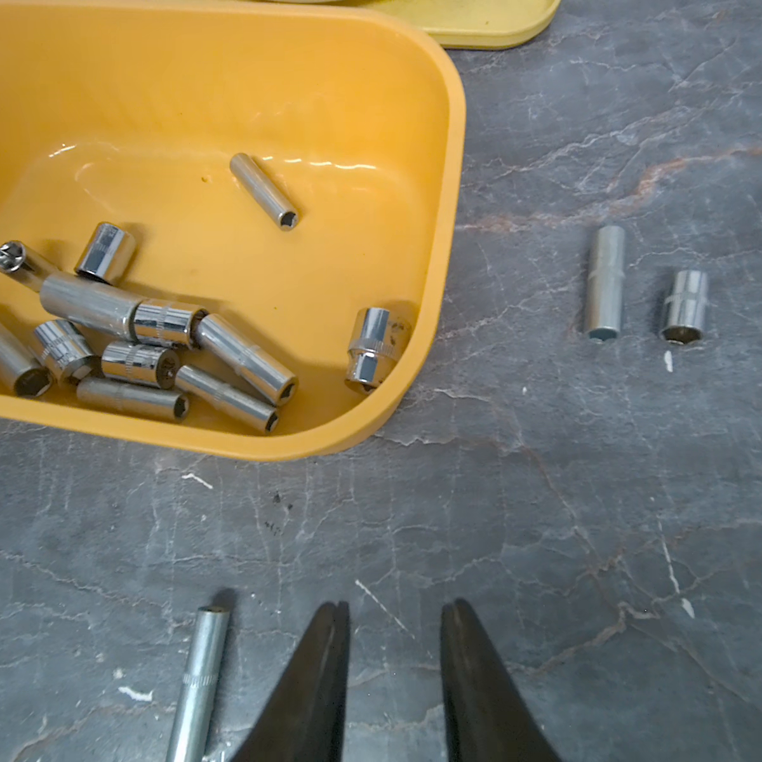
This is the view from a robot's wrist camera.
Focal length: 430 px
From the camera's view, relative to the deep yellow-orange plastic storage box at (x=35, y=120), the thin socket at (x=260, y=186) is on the right.
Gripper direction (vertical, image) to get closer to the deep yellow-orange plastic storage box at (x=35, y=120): up.
